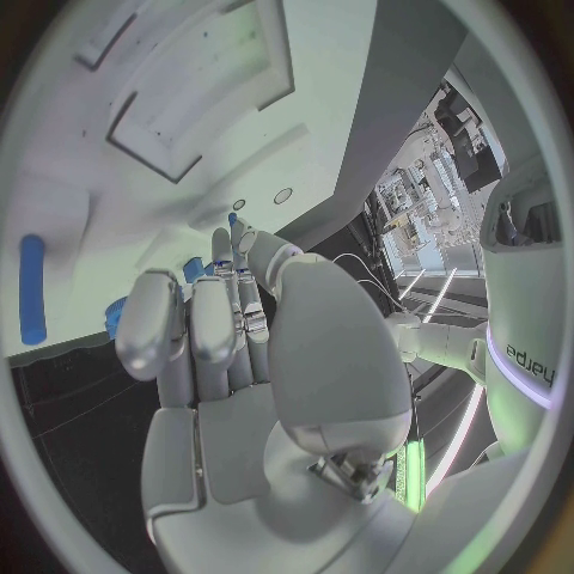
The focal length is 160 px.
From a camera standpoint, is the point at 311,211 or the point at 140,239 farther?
the point at 311,211

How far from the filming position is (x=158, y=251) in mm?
124

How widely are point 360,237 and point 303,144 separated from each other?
2.153 feet

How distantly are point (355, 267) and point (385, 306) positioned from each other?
190mm

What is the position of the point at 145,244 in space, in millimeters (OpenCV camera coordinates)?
(-114, -28, 106)

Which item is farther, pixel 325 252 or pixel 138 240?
pixel 325 252

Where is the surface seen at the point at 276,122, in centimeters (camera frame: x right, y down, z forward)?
(-0.3, -8.4, 8.4)

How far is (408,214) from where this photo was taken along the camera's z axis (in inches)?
100.92

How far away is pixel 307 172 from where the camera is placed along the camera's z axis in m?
0.156

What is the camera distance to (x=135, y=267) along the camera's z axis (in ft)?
0.389

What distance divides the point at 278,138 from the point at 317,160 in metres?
0.065

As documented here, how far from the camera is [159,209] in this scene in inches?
3.56

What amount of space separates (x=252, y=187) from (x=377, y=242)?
0.671 m

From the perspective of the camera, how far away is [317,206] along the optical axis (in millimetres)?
266

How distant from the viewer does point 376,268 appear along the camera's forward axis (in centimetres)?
65.8

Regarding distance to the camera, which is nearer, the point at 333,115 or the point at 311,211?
the point at 333,115

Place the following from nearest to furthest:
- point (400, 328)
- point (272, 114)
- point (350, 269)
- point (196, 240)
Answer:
point (272, 114)
point (196, 240)
point (400, 328)
point (350, 269)

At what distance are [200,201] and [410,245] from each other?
3.904 metres

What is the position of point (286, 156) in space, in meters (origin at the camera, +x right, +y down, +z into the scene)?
(0.004, -0.085, 0.116)

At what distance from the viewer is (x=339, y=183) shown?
0.740 ft

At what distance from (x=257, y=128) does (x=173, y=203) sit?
7.1 centimetres

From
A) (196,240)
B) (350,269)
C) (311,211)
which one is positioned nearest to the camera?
(196,240)

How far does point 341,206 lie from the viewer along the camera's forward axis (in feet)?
1.149
